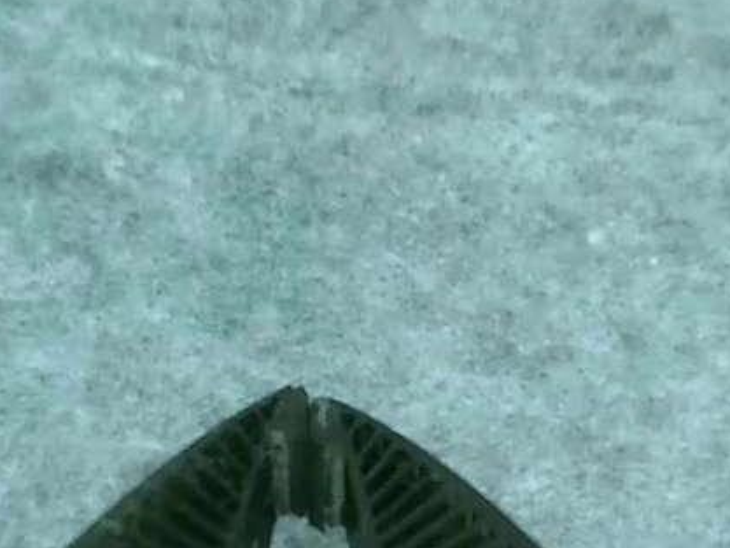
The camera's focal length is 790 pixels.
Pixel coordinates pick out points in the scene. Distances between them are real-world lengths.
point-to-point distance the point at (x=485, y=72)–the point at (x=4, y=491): 10.9 centimetres
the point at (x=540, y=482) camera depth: 13.8 centimetres
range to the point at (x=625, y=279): 13.2 centimetres
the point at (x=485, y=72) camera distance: 12.7 centimetres
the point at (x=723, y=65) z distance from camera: 12.6 centimetres
